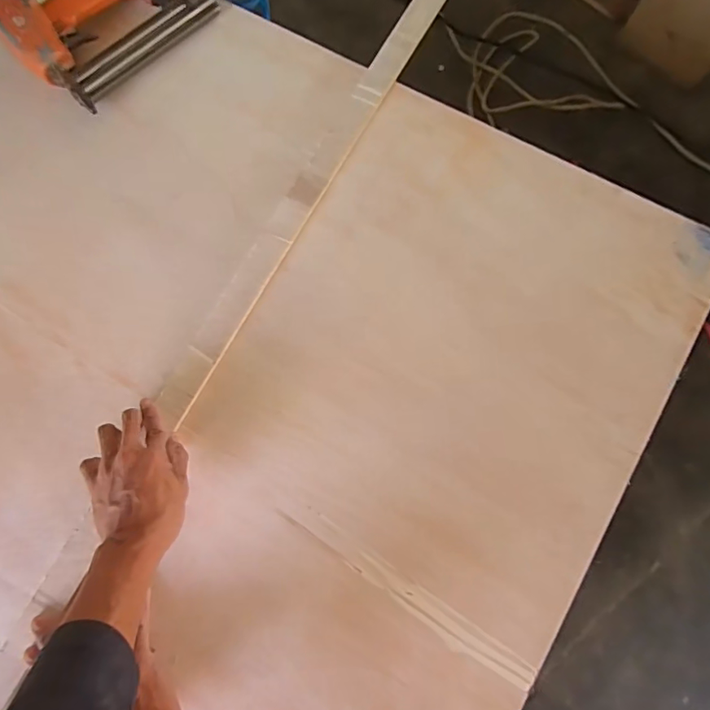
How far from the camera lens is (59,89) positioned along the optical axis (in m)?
0.529

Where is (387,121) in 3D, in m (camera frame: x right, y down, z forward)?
(0.035, -0.274, 0.575)

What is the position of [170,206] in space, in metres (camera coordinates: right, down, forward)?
(-0.220, -0.174, 0.542)

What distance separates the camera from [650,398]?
0.530m

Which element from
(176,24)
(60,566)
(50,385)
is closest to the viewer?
(60,566)

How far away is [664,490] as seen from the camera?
3.188 feet

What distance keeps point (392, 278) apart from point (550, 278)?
175 millimetres

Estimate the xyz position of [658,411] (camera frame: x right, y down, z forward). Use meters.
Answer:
(0.309, 0.060, 0.525)

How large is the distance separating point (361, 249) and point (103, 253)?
0.982 feet

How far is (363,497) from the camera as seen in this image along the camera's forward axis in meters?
0.494

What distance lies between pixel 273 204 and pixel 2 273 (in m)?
0.325

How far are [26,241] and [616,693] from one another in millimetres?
1218

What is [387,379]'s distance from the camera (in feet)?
1.690

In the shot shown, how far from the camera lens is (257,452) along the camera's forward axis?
0.491 meters

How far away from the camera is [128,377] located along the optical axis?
1.654 feet

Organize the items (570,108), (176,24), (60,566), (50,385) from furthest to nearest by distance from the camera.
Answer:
(570,108) > (176,24) > (50,385) > (60,566)

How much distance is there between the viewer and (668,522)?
96.4cm

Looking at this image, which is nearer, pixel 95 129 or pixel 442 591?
pixel 442 591

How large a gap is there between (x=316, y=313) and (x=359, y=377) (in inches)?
3.31

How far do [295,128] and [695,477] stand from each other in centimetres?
97.6

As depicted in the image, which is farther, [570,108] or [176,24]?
[570,108]

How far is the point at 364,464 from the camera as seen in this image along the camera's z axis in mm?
501
